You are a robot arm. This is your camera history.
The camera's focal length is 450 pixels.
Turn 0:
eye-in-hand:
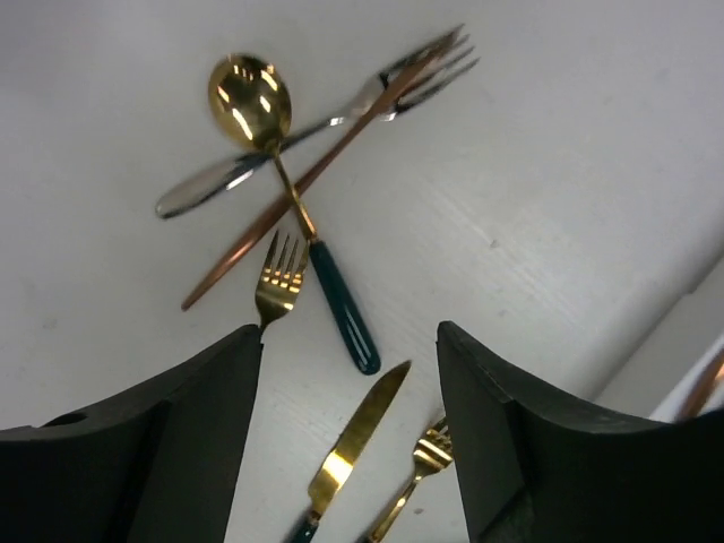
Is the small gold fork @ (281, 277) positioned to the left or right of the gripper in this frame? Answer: left
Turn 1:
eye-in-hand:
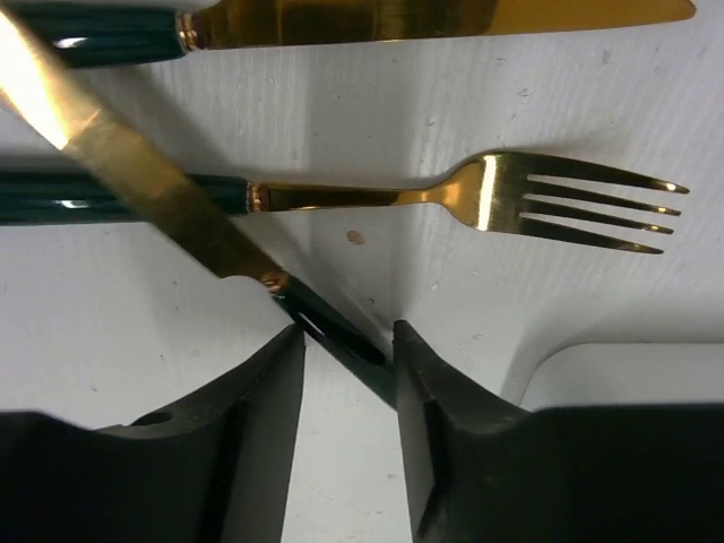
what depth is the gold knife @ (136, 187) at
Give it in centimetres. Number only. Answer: 10.9
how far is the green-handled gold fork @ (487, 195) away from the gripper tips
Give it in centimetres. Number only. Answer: 6.2
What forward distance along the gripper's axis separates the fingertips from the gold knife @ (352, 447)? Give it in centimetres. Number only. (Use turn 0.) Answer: 1.2
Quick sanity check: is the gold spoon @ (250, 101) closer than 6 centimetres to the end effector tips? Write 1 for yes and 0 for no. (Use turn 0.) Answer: 0
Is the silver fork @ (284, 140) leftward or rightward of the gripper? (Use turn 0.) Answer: left
